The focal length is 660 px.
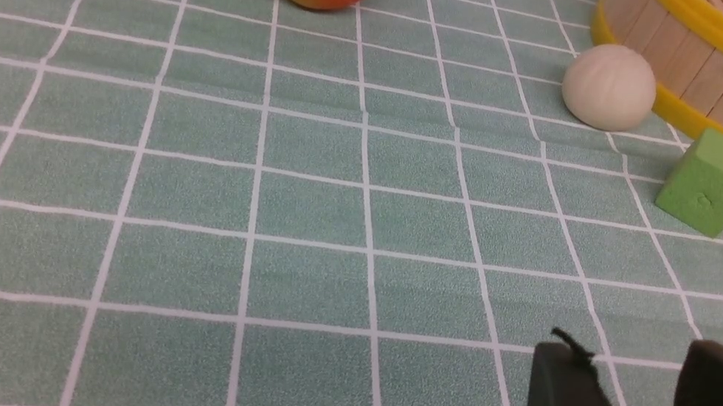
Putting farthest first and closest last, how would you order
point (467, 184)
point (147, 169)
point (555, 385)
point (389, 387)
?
1. point (467, 184)
2. point (147, 169)
3. point (389, 387)
4. point (555, 385)

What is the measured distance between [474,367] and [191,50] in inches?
8.02

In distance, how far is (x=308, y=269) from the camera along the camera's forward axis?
0.252 metres

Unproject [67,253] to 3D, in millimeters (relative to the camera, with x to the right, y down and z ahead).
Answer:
(-101, 17, 231)

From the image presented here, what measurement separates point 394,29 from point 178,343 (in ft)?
0.797

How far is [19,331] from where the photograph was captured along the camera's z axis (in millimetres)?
206

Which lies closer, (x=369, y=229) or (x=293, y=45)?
(x=369, y=229)

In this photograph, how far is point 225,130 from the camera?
29.5 cm

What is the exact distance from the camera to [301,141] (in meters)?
0.303

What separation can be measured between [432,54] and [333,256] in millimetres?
172

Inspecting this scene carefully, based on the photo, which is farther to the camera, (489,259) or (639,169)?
(639,169)

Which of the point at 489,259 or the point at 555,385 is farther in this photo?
the point at 489,259

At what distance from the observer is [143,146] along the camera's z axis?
0.905ft

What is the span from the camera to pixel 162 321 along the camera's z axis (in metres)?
0.221

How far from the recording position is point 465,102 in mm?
359

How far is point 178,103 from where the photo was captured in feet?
0.984

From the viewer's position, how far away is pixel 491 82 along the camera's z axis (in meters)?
0.381

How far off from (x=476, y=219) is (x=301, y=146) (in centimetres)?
8.5

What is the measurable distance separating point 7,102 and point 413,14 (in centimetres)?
23.5

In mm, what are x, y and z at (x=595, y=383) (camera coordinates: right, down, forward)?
(35, 27, 99)

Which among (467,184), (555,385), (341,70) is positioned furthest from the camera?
(341,70)

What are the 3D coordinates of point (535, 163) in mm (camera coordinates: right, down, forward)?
(88, -20, 337)

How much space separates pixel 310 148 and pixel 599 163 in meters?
0.157
